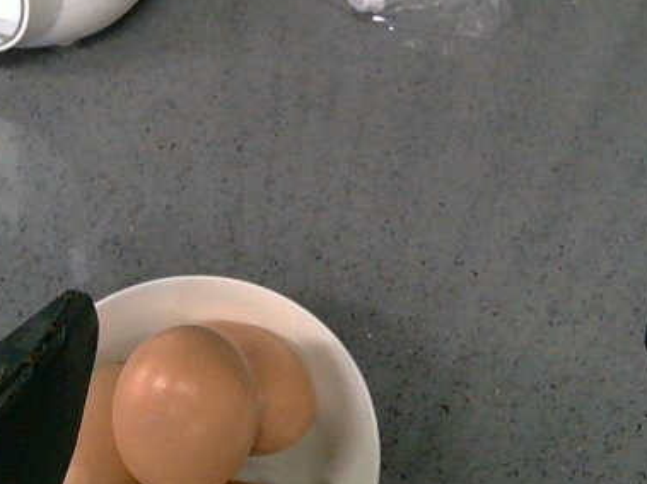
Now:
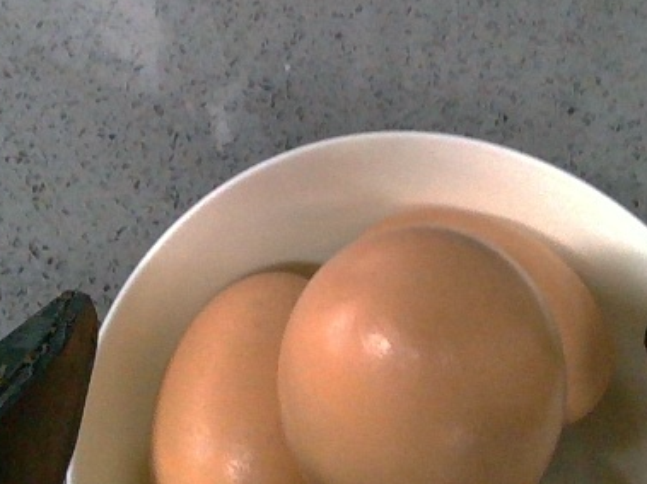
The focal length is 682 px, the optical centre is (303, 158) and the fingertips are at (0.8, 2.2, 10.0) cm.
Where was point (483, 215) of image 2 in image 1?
[245, 325]
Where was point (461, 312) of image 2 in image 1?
[201, 366]
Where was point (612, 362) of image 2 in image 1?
[314, 407]
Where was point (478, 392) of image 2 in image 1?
[208, 406]
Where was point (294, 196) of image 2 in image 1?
[129, 317]
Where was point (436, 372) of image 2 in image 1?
[186, 396]
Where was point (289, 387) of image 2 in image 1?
[117, 414]
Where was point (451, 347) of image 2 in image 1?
[194, 383]
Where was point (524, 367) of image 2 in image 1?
[232, 393]
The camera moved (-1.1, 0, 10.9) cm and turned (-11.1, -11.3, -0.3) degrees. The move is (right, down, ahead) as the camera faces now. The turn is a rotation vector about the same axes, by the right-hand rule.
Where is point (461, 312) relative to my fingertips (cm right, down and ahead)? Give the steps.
Match in image 1: (201, 366)
Lens distortion: small
Without the rotation = (201, 366) rotated by (11.1, 11.3, 0.3) degrees = (337, 226)
Disparity in x = 337 - 461 = -124 px
Pixels from centre = 337 - 303 = 34 px
Depth = (focal length * move right - pixels from centre * move ahead) / disparity = (682 * (-1.1) - 34 * 10.9) / (-124) = (-750.2 - 370.6) / (-124) = -1120.8 / (-124) = 9.0 cm
Right of the camera = (x - centre x) * depth / focal length = (461 - 303) * 9.0 / 682 = 2.1 cm
Down from the camera = (y - centre y) * depth / focal length = (312 - 158) * 9.0 / 682 = 2.0 cm
Offset = (right, down, depth) - fingertips = (2.1, 2.0, 9.0) - (0.8, 2.2, 10.0) = (1.3, -0.2, -1.0) cm
Between the fingers? yes
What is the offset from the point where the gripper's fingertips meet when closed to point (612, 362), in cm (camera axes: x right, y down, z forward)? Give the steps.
Match in image 1: (314, 407)
Lens distortion: small
Without the rotation = (314, 407) rotated by (11.1, 11.3, 0.3) degrees = (446, 269)
Disparity in x = 446 - 612 = -166 px
Pixels from centre = 446 - 303 = 143 px
Depth = (focal length * move right - pixels from centre * move ahead) / disparity = (682 * (-1.1) - 143 * 10.9) / (-166) = (-750.2 - 1558.7) / (-166) = -2308.9 / (-166) = 13.9 cm
Right of the camera = (x - centre x) * depth / focal length = (612 - 303) * 13.9 / 682 = 6.3 cm
Down from the camera = (y - centre y) * depth / focal length = (362 - 158) * 13.9 / 682 = 4.2 cm
Offset = (right, down, depth) - fingertips = (6.3, 4.2, 13.9) - (0.8, 2.2, 10.0) = (5.5, 2.0, 3.9) cm
Between the fingers? no
